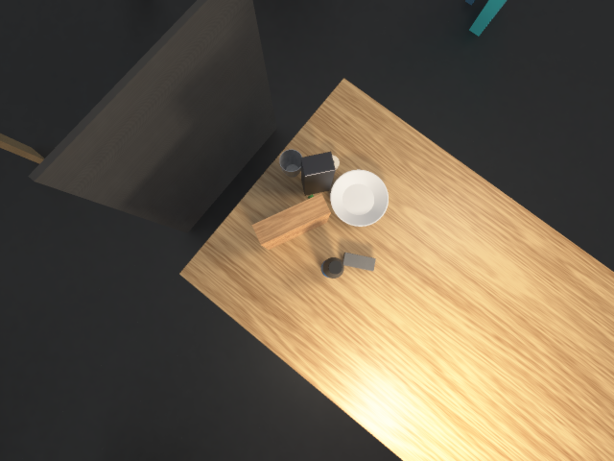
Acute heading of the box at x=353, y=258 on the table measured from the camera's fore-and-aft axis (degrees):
81°
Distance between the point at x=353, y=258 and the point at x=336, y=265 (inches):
5.4in
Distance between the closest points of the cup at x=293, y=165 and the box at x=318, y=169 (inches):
0.3in
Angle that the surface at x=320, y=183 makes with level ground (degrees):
90°
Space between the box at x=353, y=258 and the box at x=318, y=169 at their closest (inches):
7.0in
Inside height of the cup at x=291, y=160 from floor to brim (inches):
3.0in
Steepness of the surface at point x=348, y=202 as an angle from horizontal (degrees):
1°
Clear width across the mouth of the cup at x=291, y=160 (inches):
2.3in
